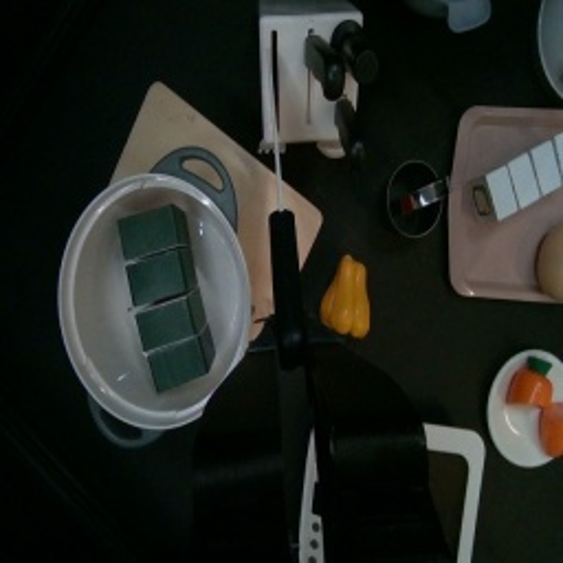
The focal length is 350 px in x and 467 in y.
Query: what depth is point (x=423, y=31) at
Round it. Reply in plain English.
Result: Point (x=423, y=31) is at a depth of 0.35 m.
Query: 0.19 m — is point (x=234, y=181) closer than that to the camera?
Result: No
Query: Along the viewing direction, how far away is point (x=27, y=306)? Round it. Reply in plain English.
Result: The distance between the lens and point (x=27, y=306) is 0.37 m.
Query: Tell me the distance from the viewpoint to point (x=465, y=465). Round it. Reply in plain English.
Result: In this image, the depth of point (x=465, y=465) is roughly 0.35 m.
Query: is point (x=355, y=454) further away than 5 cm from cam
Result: Yes
